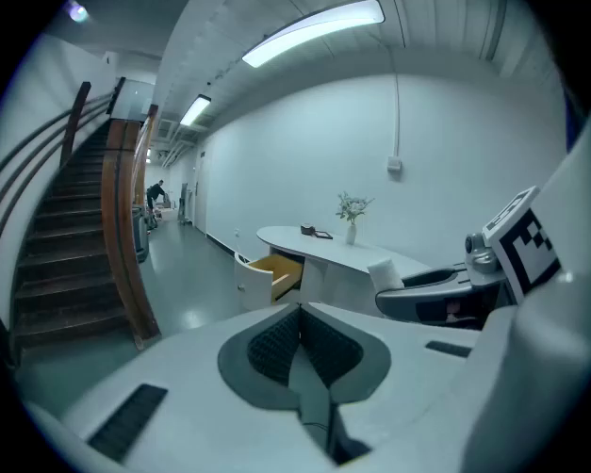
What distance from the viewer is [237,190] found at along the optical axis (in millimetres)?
1869

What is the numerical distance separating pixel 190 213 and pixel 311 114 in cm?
365.8

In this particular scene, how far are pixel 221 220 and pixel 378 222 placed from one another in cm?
222.0

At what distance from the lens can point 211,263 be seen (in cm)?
178.1

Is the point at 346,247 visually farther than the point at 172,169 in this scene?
No

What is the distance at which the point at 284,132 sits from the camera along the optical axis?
51.38 inches

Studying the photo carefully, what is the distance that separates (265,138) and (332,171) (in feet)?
3.313

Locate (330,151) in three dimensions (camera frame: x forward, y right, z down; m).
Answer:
(1.052, 0.287, -0.705)

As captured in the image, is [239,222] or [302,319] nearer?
[302,319]

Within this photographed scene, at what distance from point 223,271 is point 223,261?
28.8 cm

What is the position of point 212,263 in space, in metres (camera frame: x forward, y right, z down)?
(1.785, -1.142, 0.371)

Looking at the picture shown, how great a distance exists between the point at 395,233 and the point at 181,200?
446.7 centimetres

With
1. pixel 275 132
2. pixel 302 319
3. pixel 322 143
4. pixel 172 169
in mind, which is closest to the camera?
pixel 302 319

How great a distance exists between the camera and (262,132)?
149.9 cm

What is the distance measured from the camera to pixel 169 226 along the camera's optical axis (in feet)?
9.163

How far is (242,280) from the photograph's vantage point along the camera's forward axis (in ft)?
1.900

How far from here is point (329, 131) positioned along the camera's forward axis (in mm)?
1032

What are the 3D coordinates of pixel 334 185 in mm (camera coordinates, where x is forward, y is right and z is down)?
(1072, 307, -410)

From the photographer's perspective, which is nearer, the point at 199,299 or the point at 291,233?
the point at 291,233

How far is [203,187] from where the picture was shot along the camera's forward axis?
8.798 ft

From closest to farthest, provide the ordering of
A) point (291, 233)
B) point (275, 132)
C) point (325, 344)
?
1. point (325, 344)
2. point (291, 233)
3. point (275, 132)

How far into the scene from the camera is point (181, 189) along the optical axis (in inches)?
122.63

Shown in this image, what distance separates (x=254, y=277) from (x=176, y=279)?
1.395m
